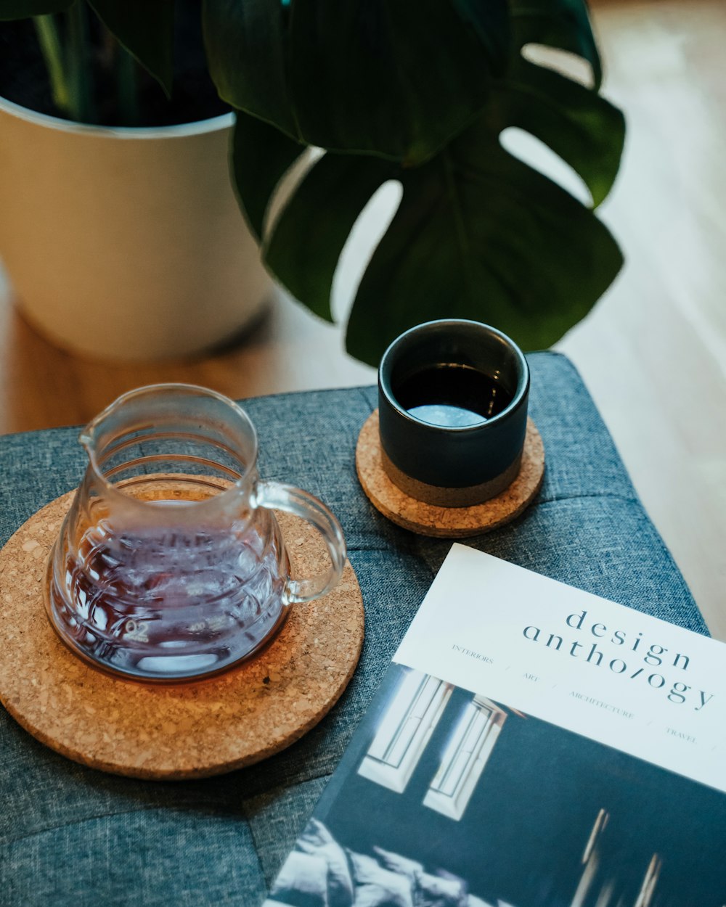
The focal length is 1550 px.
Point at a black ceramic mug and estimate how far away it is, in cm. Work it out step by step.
Position in the image: (453, 411)
Endpoints: (451, 505), (453, 318)
Size in the image = sqrt((453 - 451)^2 + (505 - 318)^2) = 187 px
True size: about 10.0 cm
Depth = focal length * true size / size in the image = 1550 * 10.0 / 187 = 82.9 cm
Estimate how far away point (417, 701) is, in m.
0.76
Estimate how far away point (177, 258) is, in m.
1.13
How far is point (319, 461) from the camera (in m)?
0.88
